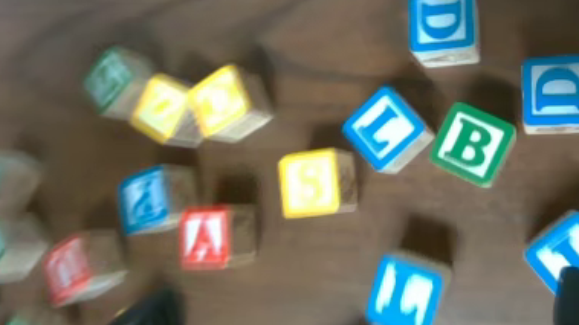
A lid slides in horizontally and hides the green block @ (475, 136) only after hiding the pale yellow-faced cube @ (316, 173). From which side of the image does it enter: right or left?
1: right 2: left
Answer: 2
Shifting the green block @ (475, 136) which way, right or left in the camera view, would widen the horizontal gap between it and the pale yellow-faced cube @ (316, 173)?
1: right 2: left
Answer: 1
